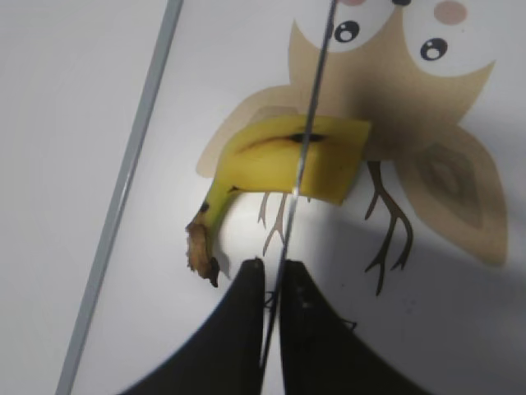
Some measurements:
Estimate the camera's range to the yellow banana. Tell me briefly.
Along the camera's viewing axis, the yellow banana is 16.4cm out.
